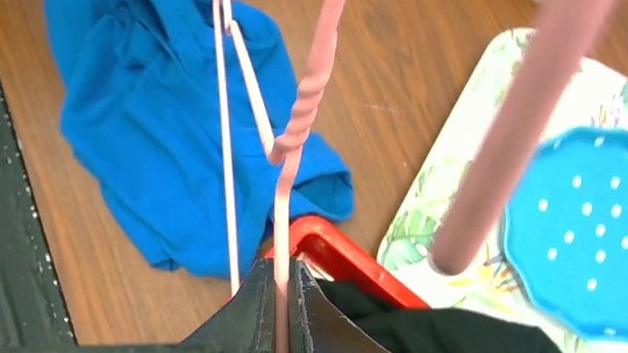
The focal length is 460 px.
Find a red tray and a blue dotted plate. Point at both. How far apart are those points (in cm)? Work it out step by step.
Red tray: pixel (330, 253), depth: about 35.7 cm
Blue dotted plate: pixel (576, 229), depth: about 41.4 cm
Gap in the image plane: about 23.1 cm
Depth gap = 41.4 - 35.7 = 5.7 cm
Distance = sqrt(gap in the image plane^2 + depth gap^2) = sqrt(23.1^2 + 5.7^2) = 23.8 cm
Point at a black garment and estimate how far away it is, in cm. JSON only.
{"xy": [421, 333], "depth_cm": 31.9}
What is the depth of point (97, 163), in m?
0.40
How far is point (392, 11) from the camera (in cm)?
46.2
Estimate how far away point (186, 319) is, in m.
0.40
